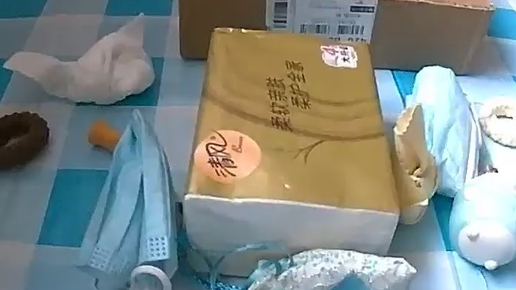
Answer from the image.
**Question:** Imagine showing someone this image flipped left-to-right; which object would they see farther right, the gold tissue pack or the blue face mask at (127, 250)?
**Answer:** the blue face mask

**Question:** Name the side of the gold tissue pack where the white tissue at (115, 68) isn't, right or left.
**Answer:** right

**Question:** Where should a text box go to avoid covering the white tissue, right or left?
**Answer:** right

**Question:** If the screen darkens row by row starting at the bottom, which of the white tissue or the gold tissue pack goes dark first?
**Answer:** the gold tissue pack

**Question:** Is the claim 'the gold tissue pack is nearer the camera than the white tissue' true?
**Answer:** yes

**Question:** Assuming they are the same real size, which would fill more of this camera's frame, the blue face mask or the white tissue?
**Answer:** the blue face mask

